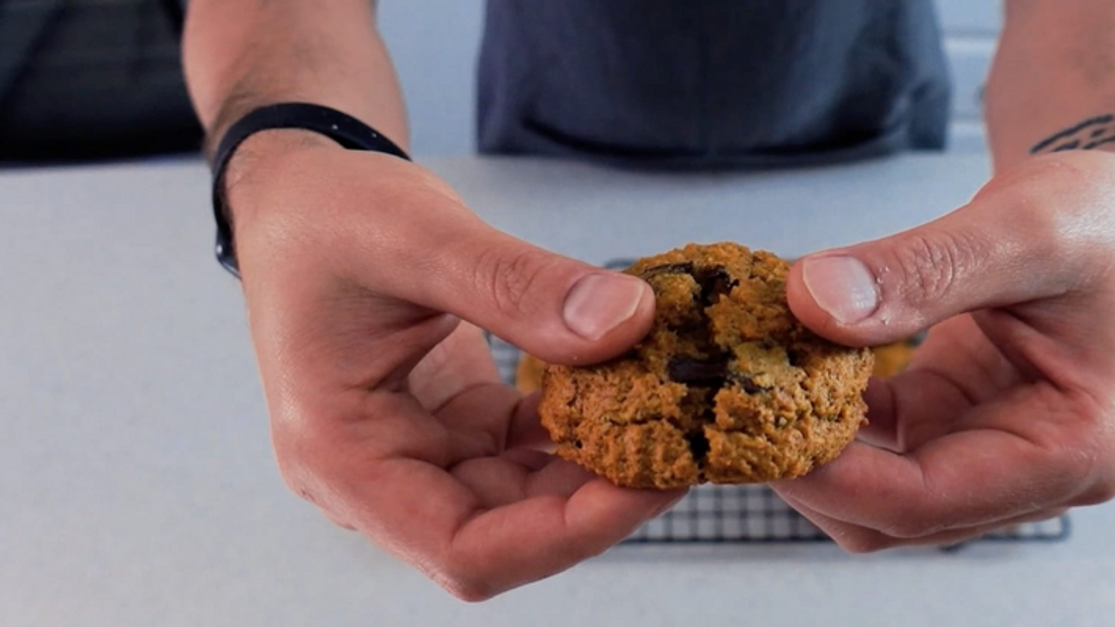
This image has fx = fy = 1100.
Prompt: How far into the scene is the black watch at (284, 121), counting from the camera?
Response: 37.8 cm

